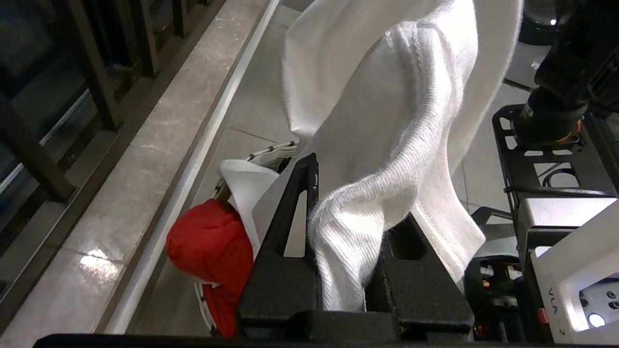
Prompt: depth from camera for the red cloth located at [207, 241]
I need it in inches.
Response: 15.1 inches.

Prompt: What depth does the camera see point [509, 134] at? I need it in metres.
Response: 0.736 metres.

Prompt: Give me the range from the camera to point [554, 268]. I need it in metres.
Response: 0.420 metres.

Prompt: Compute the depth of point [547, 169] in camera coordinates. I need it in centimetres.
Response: 67.7 centimetres.

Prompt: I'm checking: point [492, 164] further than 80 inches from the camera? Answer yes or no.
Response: No.

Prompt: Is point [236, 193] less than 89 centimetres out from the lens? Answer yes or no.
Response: Yes.

